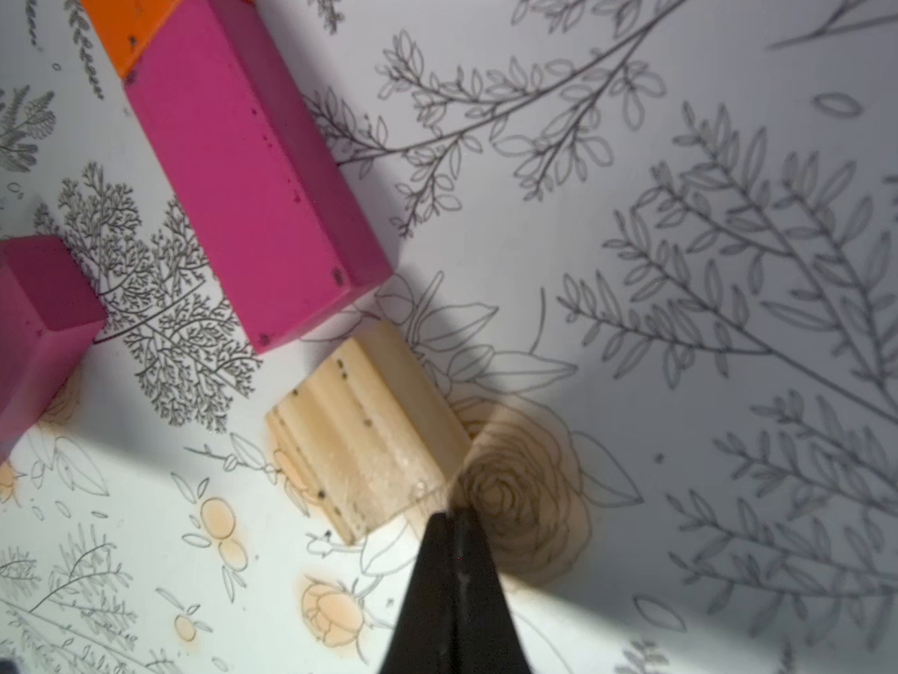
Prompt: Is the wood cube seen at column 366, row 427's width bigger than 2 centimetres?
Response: yep

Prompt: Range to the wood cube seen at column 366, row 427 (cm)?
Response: 8.5 centimetres

